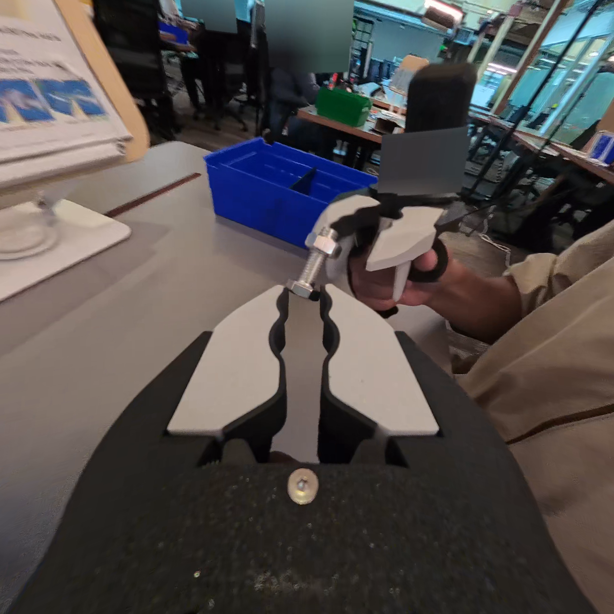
| nearest to cam (the grey table at (99, 316)|the point at (428, 27)) | The grey table at (99, 316). |
| camera proximity the instruction sheet at (49, 99) vs the steel bolt at (310, 266) | The steel bolt. |
| dist the blue bin at (266, 199) to the nut at (324, 245) | 14.1 inches. |
| the nut at (324, 245) distance from lens | 4.9 inches. |
| viewer distance to the blue bin at (266, 199) | 17.3 inches. |
